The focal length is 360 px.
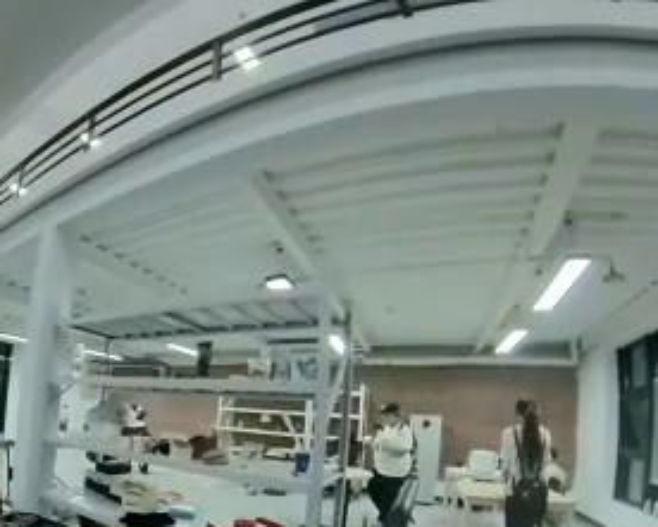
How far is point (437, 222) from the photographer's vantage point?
3183 mm

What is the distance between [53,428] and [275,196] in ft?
7.63

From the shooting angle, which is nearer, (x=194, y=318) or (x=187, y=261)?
(x=194, y=318)

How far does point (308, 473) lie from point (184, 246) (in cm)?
256.7

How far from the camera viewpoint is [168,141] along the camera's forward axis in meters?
2.12

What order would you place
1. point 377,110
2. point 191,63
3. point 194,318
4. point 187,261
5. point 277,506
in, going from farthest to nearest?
1. point 277,506
2. point 187,261
3. point 191,63
4. point 194,318
5. point 377,110

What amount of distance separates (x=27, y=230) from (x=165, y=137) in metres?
1.58

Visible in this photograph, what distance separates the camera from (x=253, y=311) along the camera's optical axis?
198.2 centimetres

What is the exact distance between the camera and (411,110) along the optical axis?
1.78 meters

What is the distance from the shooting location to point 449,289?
4376mm

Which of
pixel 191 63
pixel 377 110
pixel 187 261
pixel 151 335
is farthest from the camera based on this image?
pixel 187 261

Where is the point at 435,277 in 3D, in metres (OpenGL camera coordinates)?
(1.117, -0.124, -4.125)

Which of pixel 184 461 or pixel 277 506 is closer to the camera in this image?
pixel 184 461

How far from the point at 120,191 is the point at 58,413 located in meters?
1.63

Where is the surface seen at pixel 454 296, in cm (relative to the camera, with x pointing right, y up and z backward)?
(147.2, -34.1, -454.4)

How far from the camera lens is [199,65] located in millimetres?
2622

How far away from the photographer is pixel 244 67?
8.258 ft

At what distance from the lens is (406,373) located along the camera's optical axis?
19.528ft

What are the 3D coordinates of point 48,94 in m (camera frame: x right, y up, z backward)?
(-3.241, 2.492, -3.803)

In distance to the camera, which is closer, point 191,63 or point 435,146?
point 435,146

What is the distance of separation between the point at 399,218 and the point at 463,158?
0.77 meters

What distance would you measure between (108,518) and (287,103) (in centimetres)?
245.4

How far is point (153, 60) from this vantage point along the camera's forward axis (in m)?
4.00
